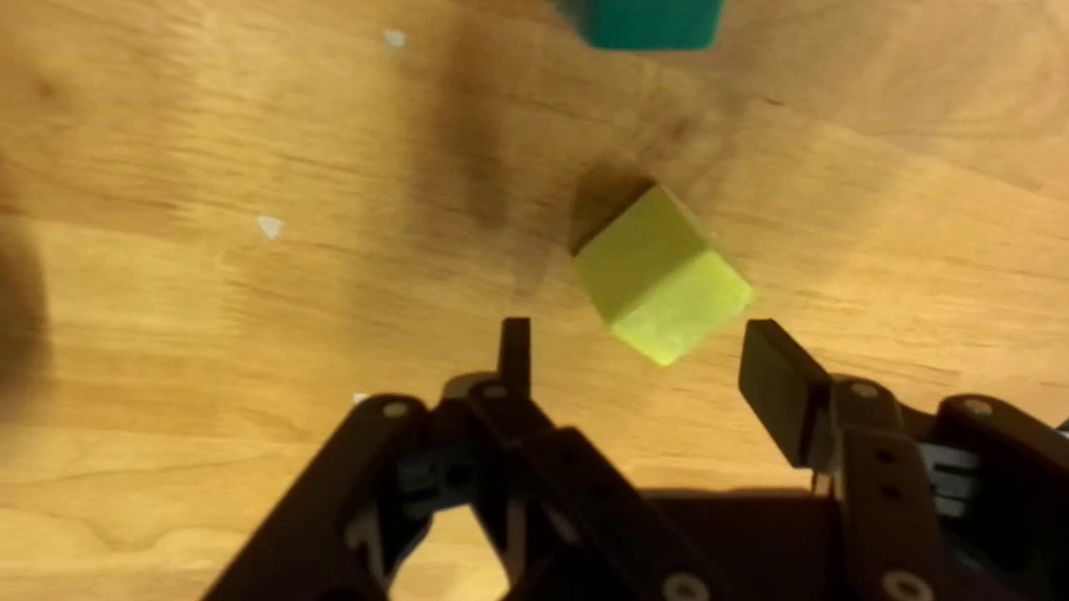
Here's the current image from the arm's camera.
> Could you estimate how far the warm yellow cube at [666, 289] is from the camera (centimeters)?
about 15.5 cm
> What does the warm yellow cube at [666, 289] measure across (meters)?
about 0.033 m
